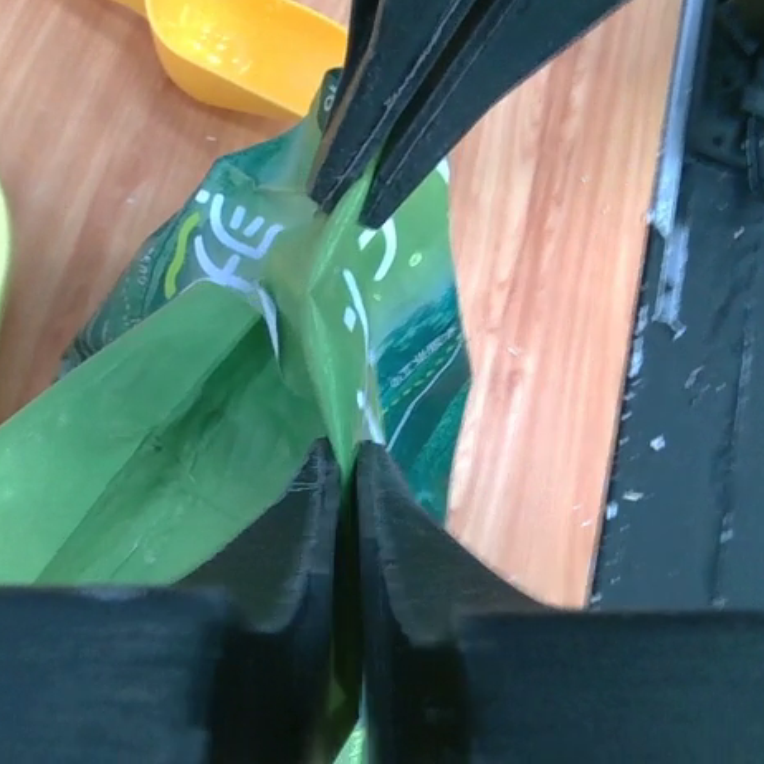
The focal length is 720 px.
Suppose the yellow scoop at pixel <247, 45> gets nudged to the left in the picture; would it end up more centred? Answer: No.
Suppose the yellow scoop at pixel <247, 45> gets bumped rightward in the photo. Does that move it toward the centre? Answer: Yes.
